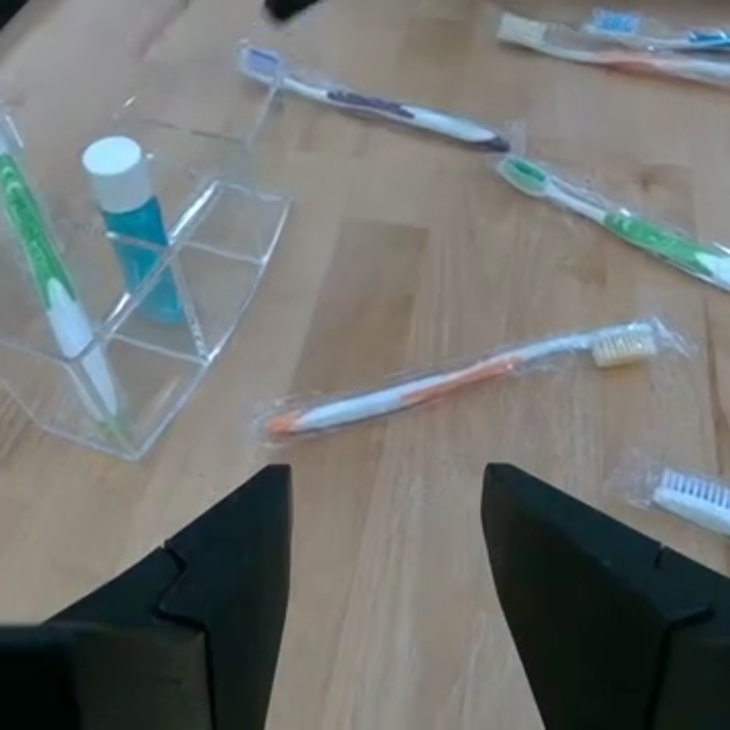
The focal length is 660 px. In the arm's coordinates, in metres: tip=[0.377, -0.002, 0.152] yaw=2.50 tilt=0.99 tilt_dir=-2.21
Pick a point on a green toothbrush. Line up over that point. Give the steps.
Green toothbrush: at (17, 203)
Where the gripper would land: (359, 684)
Offset right in the image ≈ -0.128 m
Offset up in the image ≈ 0.149 m
Image right, in the arm's axes = (cos(yaw), sin(yaw)) = (cos(2.50), sin(2.50)) = (-0.801, 0.598)
Image up, in the arm's axes = (-sin(yaw), cos(yaw)) = (-0.598, -0.801)
Move = offset right · image right + offset up · image up = -0.128 · (-0.801, 0.598) + 0.149 · (-0.598, -0.801) = (0.013, -0.196) m
New position = tip + move = (0.377, -0.002) + (0.013, -0.196) = (0.390, -0.198) m
Length of the move = √(0.013² + (-0.196)²) = 0.196 m
Lined up before the move (within 0.02 m)? 0.196 ≥ 0.02, so no
